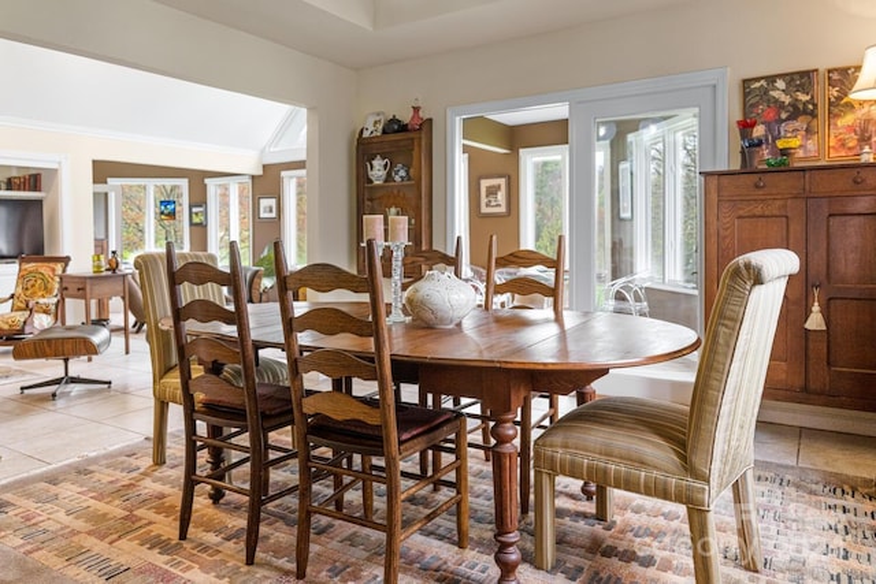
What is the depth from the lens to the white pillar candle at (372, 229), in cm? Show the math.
Edges: (378, 214), (378, 243)
Actual span across the line of sight: about 11.5 cm
Span in pixels = 243 - 214 = 29 px
Focal length: about 630 px
Depth = focal length * actual span / span in pixels = 630 * 11.5 / 29 = 249.8 cm
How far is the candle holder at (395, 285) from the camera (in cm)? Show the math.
Edges: (391, 243), (393, 323)
Actual span across the line of sight: about 32.8 cm
Span in pixels = sqrt((393 - 391)^2 + (323 - 243)^2) = 80 px
Depth = focal length * actual span / span in pixels = 630 * 32.8 / 80 = 258.3 cm
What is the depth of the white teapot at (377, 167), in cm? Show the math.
Edges: (378, 154), (377, 184)
Actual span across the line of sight: about 24.3 cm
Span in pixels = sqrt((378 - 377)^2 + (184 - 154)^2) = 30 px
Depth = focal length * actual span / span in pixels = 630 * 24.3 / 30 = 510.3 cm
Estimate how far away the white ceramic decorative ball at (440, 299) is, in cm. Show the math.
Edges: (403, 299), (476, 299)
Actual span across the line of sight: about 27.0 cm
Span in pixels = 476 - 403 = 73 px
Depth = focal length * actual span / span in pixels = 630 * 27.0 / 73 = 233.0 cm
